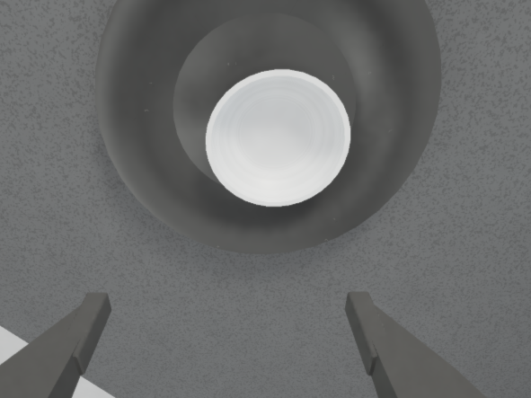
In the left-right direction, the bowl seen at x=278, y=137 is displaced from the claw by 0.03 m right.
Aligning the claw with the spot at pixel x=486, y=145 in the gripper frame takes 0.16 m right and 0.02 m up.
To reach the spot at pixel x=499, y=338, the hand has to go right.
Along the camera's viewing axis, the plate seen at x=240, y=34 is 0.19 m out.
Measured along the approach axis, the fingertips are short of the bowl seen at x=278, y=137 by 0.11 m.
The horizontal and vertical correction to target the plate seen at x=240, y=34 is 0.00 m right and 0.08 m up.
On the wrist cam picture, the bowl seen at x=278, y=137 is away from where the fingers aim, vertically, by 0.03 m up.
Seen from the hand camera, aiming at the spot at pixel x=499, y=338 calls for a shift down.
